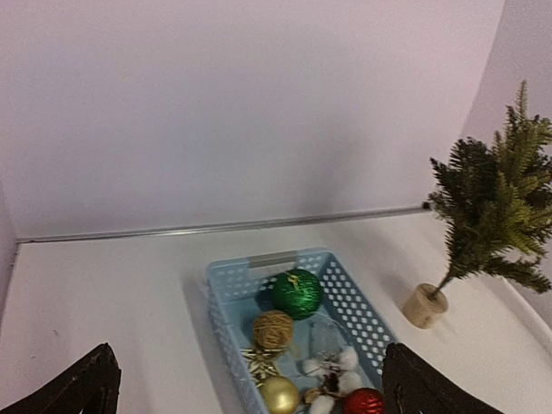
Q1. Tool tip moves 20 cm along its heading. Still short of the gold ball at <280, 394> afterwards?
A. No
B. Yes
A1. A

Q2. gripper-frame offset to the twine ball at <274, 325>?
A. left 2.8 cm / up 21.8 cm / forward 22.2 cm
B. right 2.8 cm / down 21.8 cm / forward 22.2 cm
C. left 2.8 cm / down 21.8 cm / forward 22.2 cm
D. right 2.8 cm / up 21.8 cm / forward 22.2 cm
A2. B

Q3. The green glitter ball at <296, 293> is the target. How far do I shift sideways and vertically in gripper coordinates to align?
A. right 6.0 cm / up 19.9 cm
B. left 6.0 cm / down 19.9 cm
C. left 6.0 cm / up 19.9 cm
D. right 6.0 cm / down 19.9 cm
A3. D

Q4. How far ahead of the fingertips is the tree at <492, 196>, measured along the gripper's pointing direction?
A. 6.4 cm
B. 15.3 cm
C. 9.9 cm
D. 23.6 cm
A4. D

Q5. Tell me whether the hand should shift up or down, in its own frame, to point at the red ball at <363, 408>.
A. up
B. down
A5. B

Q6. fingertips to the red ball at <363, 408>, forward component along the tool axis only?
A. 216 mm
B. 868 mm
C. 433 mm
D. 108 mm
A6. D

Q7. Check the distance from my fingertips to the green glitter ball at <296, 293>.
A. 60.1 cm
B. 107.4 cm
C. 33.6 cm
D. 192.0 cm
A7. C

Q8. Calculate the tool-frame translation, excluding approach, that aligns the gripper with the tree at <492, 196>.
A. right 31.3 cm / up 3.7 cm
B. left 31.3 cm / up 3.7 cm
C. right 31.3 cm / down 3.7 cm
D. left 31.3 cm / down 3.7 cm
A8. C

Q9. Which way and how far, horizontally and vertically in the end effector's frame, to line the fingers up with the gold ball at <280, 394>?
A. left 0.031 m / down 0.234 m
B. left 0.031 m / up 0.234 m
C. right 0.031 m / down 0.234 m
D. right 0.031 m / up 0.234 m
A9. C

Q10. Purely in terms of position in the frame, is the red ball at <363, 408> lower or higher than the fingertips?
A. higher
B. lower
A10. B

